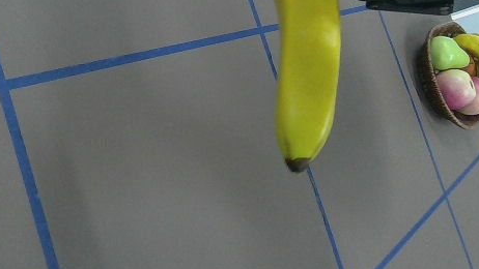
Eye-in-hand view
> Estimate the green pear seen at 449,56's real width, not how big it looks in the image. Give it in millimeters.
78 millimeters
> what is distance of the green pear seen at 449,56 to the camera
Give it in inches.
38.4 inches
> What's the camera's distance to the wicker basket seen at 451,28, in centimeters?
106.1 centimeters
